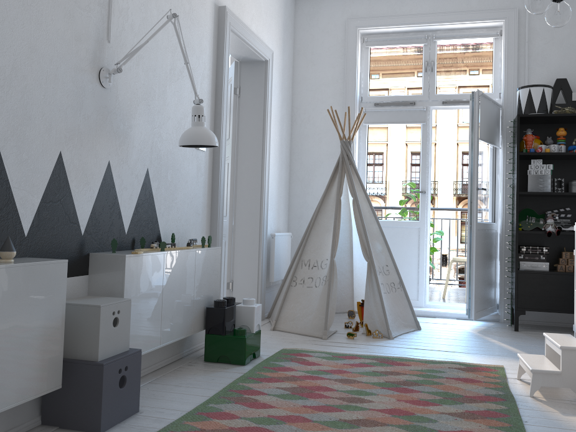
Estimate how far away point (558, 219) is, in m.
4.413
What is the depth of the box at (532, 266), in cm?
439.3
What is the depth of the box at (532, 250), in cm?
440.0
